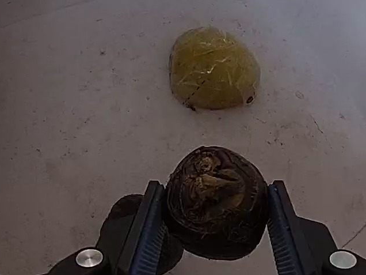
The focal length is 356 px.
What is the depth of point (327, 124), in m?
0.25
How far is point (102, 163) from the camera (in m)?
0.19
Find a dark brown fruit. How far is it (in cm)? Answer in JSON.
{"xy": [215, 217], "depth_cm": 10.7}
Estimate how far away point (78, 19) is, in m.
0.24
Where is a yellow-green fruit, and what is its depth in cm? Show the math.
Position in the image: (213, 69)
Endpoints: (169, 68), (259, 68)
Span in pixels = 259 - 169 = 90 px
True span ≈ 5.9 cm
Depth = focal length × true span / span in pixels = 356 × 5.9 / 90 = 23.3 cm
